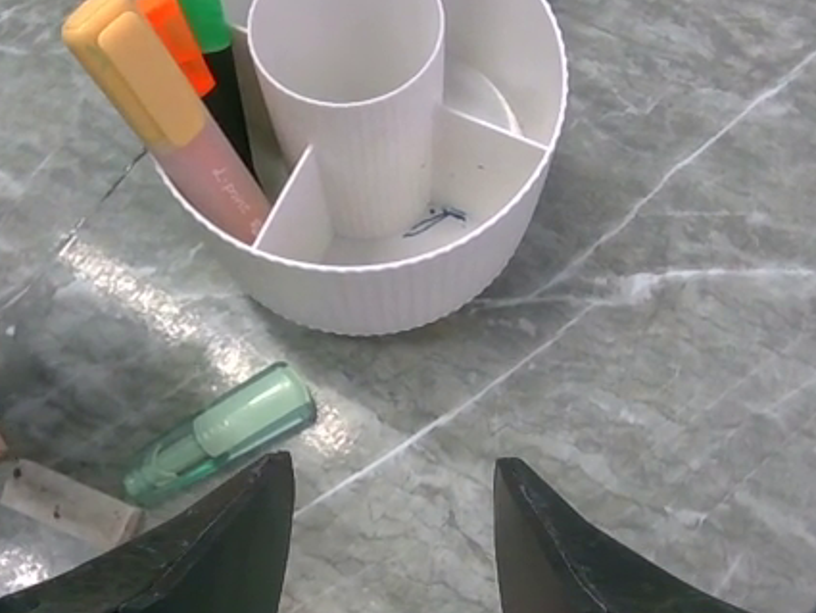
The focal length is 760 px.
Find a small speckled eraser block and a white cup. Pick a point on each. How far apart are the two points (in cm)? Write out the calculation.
Small speckled eraser block: at (41, 494), depth ≈ 30.7 cm
White cup: at (348, 20), depth ≈ 26.3 cm
Difference across the image ≈ 21.6 cm
Depth difference = 30.7 - 26.3 = 4.4 cm
Distance = √(difference across the image² + depth difference²) = √(21.6² + 4.4²) = 22.0 cm
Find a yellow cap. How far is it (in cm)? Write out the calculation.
Position in the image: (108, 37)
Opposite edges: (106, 95), (166, 48)
Size in pixels = √((166 - 106)² + (95 - 48)²) = 76 px
Actual size ≈ 2.3 cm
Distance from the camera = focal length × actual size / size in pixels = 760 × 2.3 / 76 = 23.0 cm
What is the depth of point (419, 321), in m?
0.302
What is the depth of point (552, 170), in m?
0.357
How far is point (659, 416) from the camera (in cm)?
32.6
